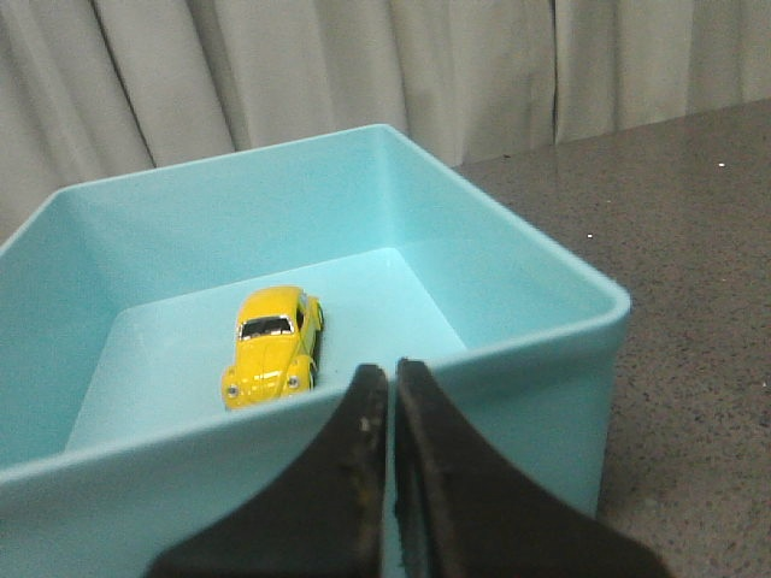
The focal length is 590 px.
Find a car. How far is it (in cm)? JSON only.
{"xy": [280, 324], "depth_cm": 32.9}
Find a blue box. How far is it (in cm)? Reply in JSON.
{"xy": [127, 277], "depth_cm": 44.4}
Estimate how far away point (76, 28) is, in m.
0.54
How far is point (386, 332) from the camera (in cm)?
37.1
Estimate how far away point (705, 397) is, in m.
0.28
